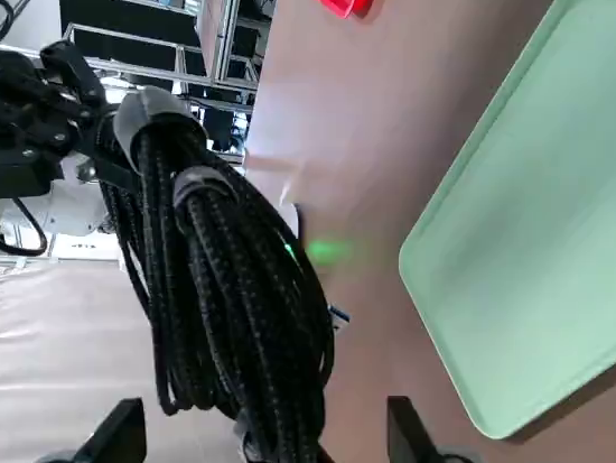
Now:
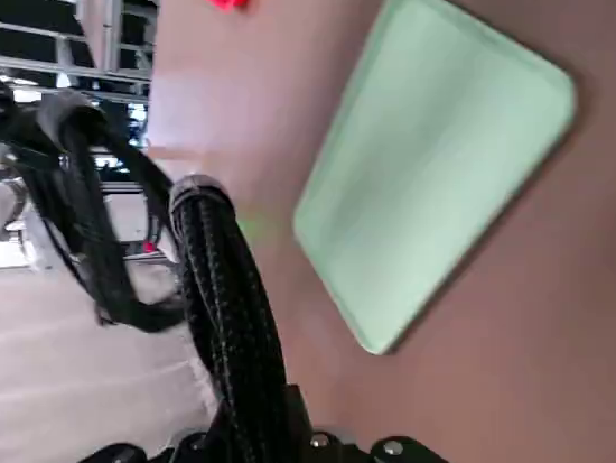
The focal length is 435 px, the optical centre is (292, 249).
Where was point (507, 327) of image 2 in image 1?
out of view
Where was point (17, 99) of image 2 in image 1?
[109, 101]
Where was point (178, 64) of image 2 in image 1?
[285, 74]
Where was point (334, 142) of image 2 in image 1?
[460, 172]
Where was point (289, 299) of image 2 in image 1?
[382, 344]
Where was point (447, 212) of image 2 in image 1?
out of view
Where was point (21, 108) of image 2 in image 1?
[106, 112]
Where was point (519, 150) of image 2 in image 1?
out of view
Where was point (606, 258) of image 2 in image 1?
out of view
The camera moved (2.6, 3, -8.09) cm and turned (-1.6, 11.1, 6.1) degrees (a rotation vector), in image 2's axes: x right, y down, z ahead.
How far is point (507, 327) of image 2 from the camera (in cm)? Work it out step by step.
In image 1: out of view, so can't triangulate
Estimated depth ≈ 40.8 cm
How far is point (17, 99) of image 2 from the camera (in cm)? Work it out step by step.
In image 1: (109, 101)
Lens distortion: small
Corrected for the turn = (109, 101) rotated by (1.6, -11.1, -6.1) degrees = (-21, 97)
Parallax in x = -21 - 17 = -38 px
Pixels from centre = -21 - 292 = -313 px
Depth = (focal length × move right - pixels from centre × move ahead) / parallax = (435 × 2.6 - (-313) × (-8.09)) / (-38) = (1131 - 2532.17) / (-38) = -1401.17 / (-38) = 36.9 cm
